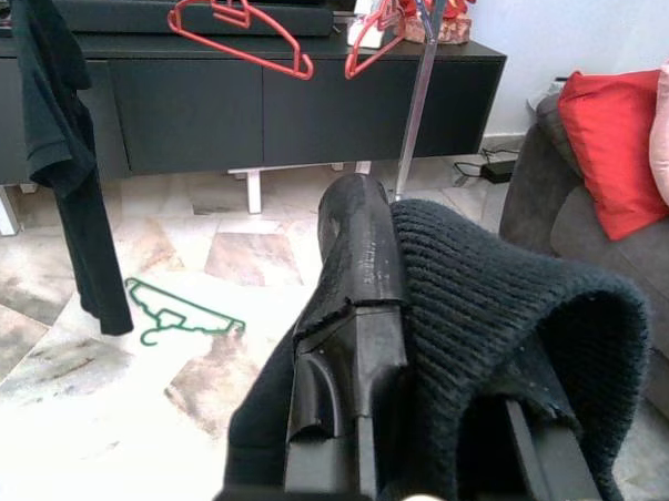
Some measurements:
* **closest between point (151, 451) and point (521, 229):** point (151, 451)
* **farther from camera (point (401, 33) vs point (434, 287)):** point (401, 33)
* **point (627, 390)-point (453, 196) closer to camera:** point (627, 390)
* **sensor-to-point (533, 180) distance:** 1.20m
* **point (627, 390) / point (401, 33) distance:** 1.61m
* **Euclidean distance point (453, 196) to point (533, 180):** 0.58m
